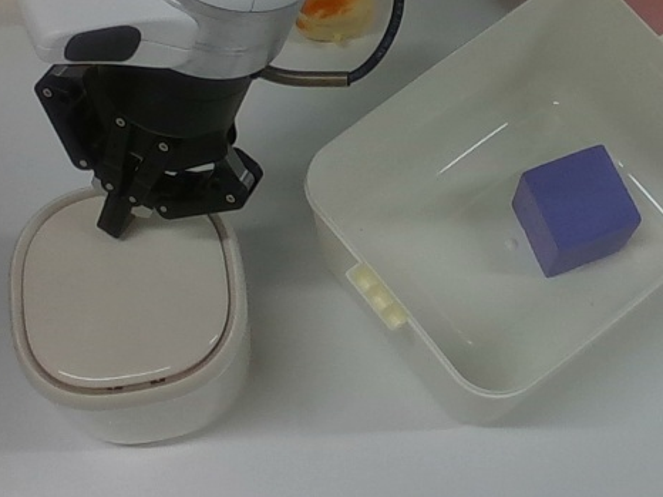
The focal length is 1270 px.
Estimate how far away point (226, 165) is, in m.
0.659
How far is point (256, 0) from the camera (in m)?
0.538
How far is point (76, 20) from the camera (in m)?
0.534
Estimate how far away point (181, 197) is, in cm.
68.0
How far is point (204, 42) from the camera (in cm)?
55.4
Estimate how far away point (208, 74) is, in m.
0.572
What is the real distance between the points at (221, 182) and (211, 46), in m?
0.131
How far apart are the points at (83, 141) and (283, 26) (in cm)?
17.0
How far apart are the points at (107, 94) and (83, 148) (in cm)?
7.9
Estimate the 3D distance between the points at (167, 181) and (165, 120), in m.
0.099
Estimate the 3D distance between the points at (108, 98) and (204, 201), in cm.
8.8
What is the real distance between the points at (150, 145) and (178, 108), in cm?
6.7
